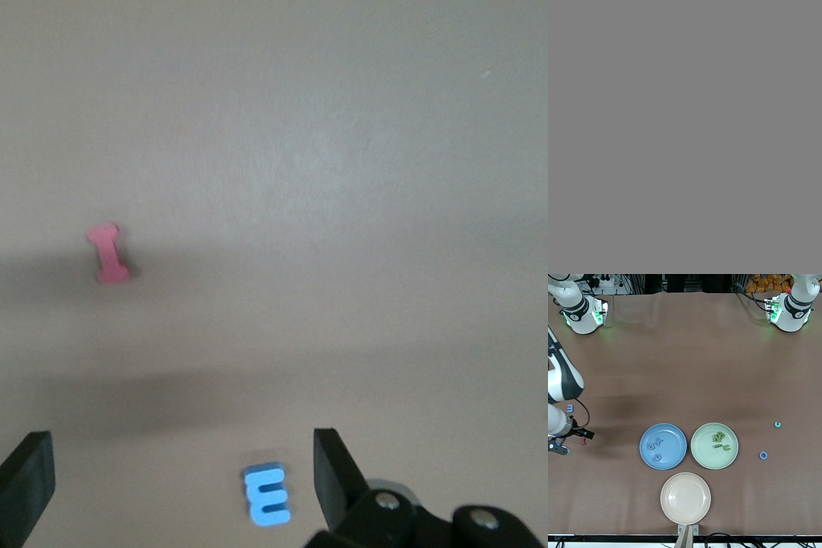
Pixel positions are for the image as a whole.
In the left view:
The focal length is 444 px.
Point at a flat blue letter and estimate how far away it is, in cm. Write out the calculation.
Position in the image: (267, 496)
Opposite edges: (246, 498), (287, 492)
Apparent span = sqrt((287 - 246)**2 + (498 - 492)**2) = 41 px
True span ~ 2.5 cm
Distance from the camera = focal length * true span / apparent span = 444 * 2.5 / 41 = 27.1 cm
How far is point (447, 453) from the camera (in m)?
0.28
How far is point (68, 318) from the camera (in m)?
0.26
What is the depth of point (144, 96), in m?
0.24
